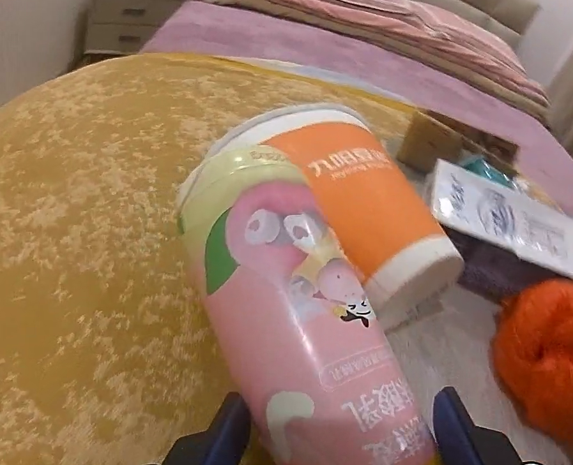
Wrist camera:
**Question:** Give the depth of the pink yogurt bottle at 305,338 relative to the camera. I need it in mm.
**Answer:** 100 mm

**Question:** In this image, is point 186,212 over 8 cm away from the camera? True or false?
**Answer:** True

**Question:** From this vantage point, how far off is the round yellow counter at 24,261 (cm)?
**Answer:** 15.1 cm

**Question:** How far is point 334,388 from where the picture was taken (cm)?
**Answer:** 9.2 cm

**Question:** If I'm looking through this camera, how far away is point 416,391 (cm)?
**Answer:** 15.3 cm

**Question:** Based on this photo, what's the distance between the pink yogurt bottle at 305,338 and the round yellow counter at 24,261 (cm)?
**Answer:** 13.7 cm

